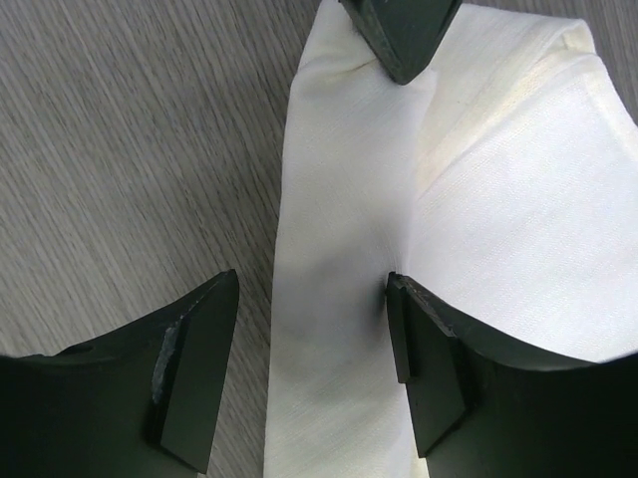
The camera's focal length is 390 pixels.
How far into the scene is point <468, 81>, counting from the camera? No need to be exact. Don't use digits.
Seventeen centimetres.

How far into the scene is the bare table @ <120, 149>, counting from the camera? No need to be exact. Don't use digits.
Fifteen centimetres.

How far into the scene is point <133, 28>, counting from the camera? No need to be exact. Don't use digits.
Fourteen centimetres.

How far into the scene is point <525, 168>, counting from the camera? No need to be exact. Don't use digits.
Eighteen centimetres.

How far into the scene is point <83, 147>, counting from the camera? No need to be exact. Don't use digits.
Fourteen centimetres.

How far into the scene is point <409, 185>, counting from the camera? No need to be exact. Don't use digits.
Sixteen centimetres.

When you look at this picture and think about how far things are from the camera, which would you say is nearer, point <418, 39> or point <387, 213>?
Point <418, 39>.

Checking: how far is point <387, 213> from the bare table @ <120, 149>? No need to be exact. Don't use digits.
Eleven centimetres.

